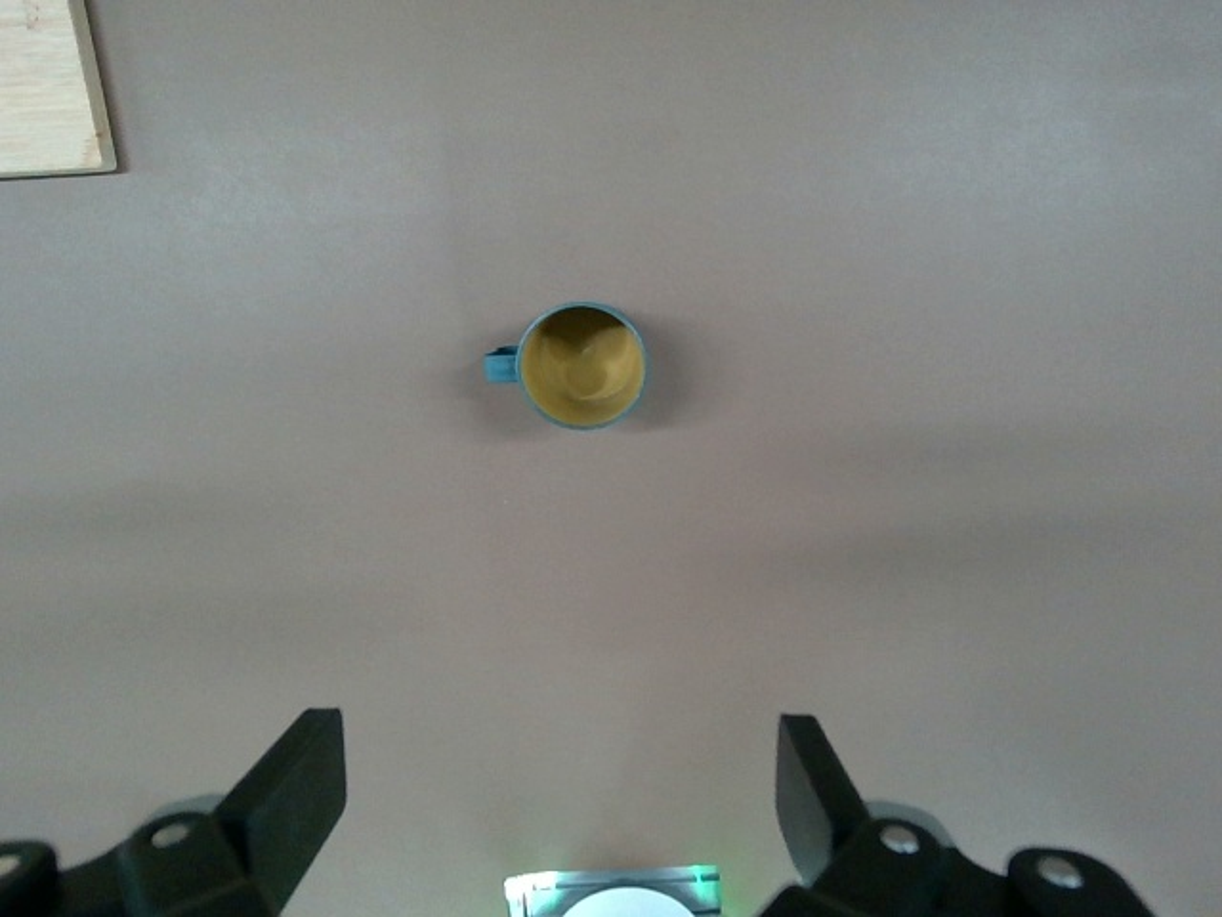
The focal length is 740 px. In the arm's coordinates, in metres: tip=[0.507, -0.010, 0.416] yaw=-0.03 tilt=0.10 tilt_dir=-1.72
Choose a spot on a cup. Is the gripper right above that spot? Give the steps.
Cup: pixel (579, 363)
Where the gripper would land: (602, 424)
Offset right in the picture ~ -0.017 m
Offset up in the picture ~ 0.046 m
Picture right, in the arm's axes = (cos(yaw), sin(yaw)) = (cos(-0.03), sin(-0.03)) = (1.000, -0.030)
Picture up, in the arm's axes = (-sin(yaw), cos(yaw)) = (0.030, 1.000)
Move = offset right * picture right + offset up * picture up = -0.017 * (1.000, -0.030) + 0.046 * (0.030, 1.000) = (-0.016, 0.047) m
Target = tip + move = (0.507, -0.010) + (-0.016, 0.047) = (0.491, 0.037) m
Length of the move = sqrt((-0.016)**2 + 0.047**2) = 0.050 m
Lined up (within 0.02 m)? 0.050 >= 0.02, so no
